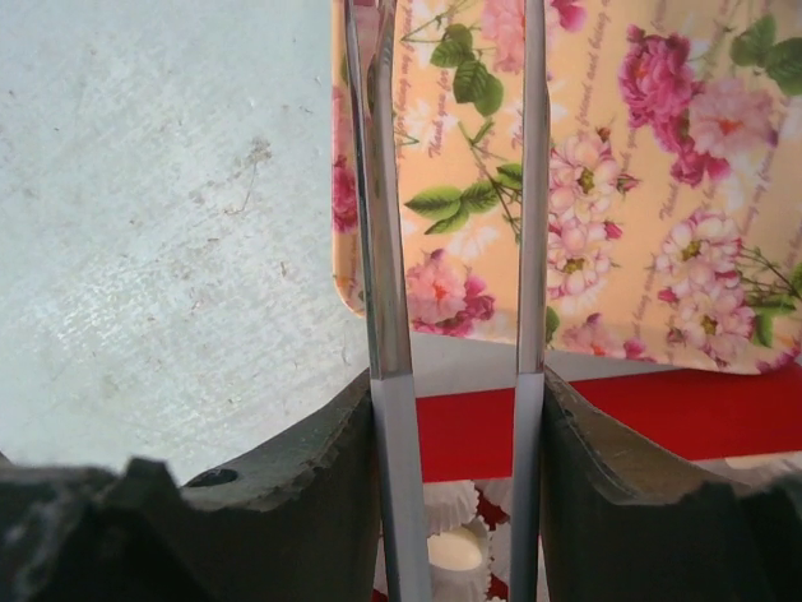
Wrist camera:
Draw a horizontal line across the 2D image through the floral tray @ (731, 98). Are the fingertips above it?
no

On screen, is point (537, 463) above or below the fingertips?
below

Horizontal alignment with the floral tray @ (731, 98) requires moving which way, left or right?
right

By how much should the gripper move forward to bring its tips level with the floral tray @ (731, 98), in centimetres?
around 11.9 centimetres

